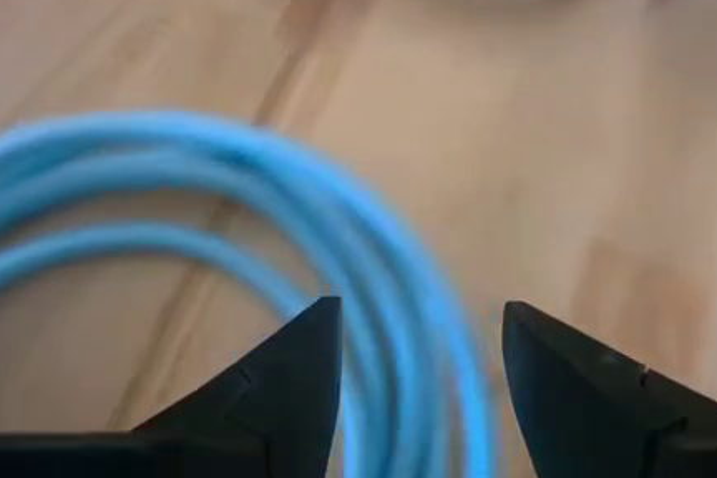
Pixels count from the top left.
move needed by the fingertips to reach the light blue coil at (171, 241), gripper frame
6.2 cm left, 0.6 cm up and 3.1 cm forward from the fingertips.
